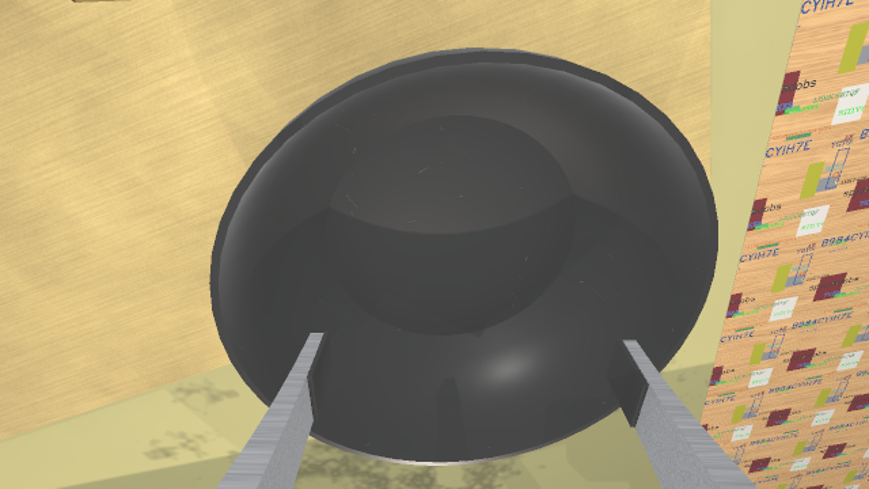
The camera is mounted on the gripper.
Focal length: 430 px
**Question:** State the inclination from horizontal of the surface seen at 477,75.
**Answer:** 56°

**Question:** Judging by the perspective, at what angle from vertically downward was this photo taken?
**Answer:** 31°

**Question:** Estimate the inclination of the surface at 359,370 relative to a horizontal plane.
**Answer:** 58°

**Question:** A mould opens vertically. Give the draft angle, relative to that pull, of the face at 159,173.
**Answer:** 90°

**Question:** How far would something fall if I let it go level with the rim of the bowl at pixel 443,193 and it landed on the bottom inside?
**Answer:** 0.05 meters

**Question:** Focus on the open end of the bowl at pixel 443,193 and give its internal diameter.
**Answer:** 0.15 meters

